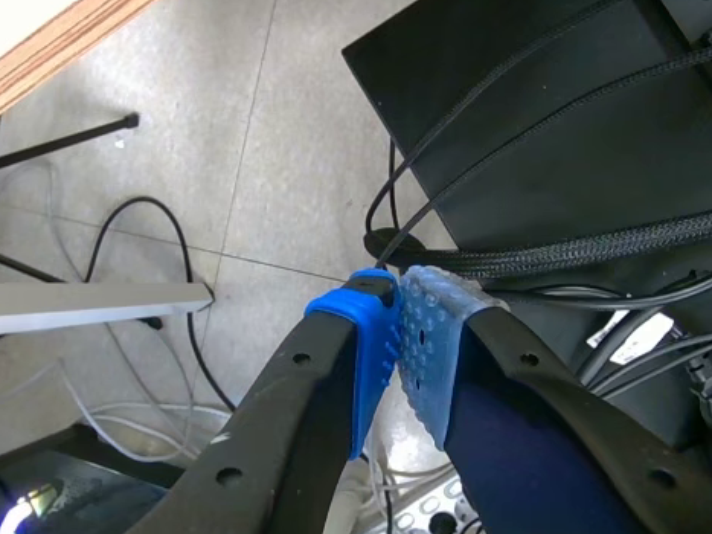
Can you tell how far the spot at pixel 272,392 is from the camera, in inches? 3.2 inches
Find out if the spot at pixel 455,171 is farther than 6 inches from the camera Yes
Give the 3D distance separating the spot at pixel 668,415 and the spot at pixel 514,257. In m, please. 0.118 metres
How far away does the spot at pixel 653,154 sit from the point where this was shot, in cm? 32.3 centimetres
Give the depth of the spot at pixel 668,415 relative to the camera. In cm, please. 31.9 centimetres
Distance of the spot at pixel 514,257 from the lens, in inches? 12.8 inches
